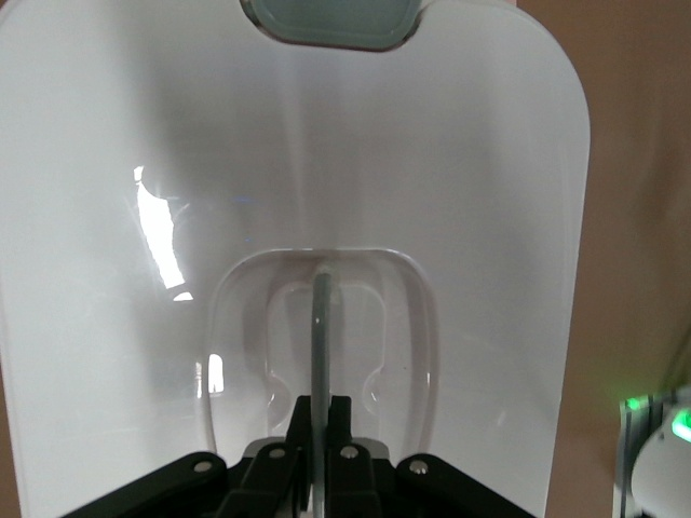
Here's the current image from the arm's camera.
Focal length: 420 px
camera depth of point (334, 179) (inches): 9
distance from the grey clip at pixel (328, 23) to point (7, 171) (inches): 6
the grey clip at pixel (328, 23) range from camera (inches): 8
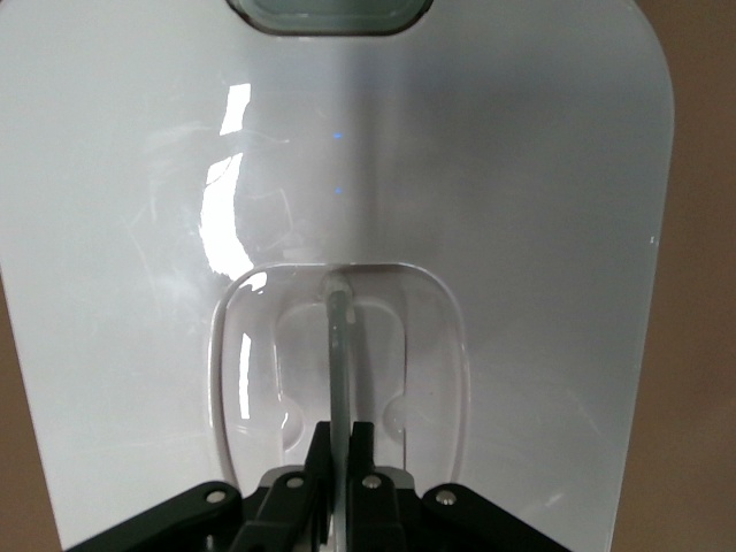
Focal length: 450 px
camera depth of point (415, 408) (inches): 9
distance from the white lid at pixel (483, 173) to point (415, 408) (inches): 5
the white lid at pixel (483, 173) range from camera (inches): 8
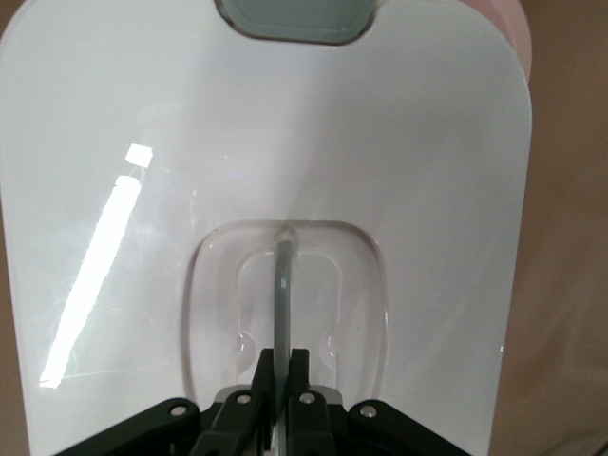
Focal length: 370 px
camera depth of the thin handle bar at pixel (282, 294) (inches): 7
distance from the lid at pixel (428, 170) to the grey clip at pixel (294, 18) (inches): 4
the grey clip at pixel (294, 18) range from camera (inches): 7
